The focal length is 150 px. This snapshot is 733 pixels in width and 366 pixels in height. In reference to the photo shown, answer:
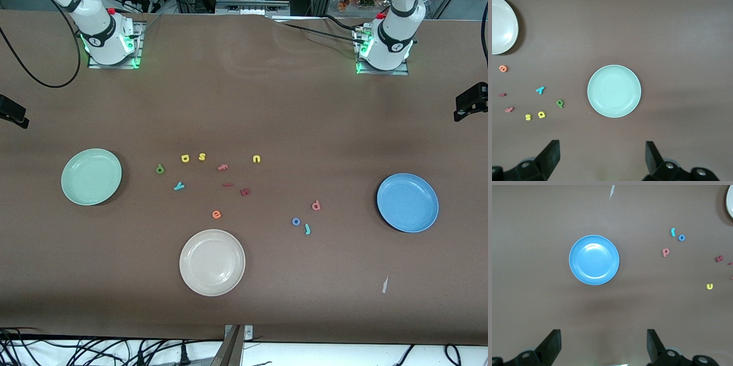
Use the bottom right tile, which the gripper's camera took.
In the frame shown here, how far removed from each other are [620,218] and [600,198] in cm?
10.8

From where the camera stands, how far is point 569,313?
64.2 cm

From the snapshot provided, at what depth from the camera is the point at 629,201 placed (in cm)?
56.0

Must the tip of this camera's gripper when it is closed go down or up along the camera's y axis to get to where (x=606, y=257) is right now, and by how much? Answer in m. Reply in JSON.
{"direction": "up", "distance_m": 0.143}

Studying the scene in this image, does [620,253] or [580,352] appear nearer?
[620,253]

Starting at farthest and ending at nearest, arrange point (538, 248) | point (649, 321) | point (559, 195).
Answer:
point (649, 321) → point (538, 248) → point (559, 195)

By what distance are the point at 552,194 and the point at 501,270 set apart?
37.3cm

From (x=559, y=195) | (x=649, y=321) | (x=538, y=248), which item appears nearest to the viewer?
(x=559, y=195)

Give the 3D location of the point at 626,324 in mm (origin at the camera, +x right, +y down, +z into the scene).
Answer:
(60, 212, 657)

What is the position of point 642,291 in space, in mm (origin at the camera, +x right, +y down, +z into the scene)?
(124, 62, 630)

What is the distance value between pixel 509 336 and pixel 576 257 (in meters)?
0.481

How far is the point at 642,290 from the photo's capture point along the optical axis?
2.065 feet

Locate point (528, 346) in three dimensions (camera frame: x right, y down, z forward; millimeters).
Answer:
(-394, 321, 670)

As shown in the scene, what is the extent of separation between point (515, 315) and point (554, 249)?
0.346 meters

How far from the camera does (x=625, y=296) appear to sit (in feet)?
2.074

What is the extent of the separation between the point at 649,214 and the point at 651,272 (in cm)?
23.0

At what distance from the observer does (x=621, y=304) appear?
2.095ft

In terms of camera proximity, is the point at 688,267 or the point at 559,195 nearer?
the point at 559,195

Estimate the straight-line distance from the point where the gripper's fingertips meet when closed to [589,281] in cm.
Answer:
44.8

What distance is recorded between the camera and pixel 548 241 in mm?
582

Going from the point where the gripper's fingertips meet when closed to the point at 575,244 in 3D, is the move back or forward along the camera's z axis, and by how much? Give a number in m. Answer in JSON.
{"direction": "forward", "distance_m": 0.400}

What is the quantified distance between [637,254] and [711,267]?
325 millimetres

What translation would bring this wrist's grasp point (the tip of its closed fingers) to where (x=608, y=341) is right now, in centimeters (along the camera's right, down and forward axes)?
(-1.3, 23.4, 50.7)

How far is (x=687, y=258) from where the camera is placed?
60.8 centimetres

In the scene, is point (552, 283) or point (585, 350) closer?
point (552, 283)

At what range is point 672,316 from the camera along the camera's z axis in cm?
65.6

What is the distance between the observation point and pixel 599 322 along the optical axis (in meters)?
0.653
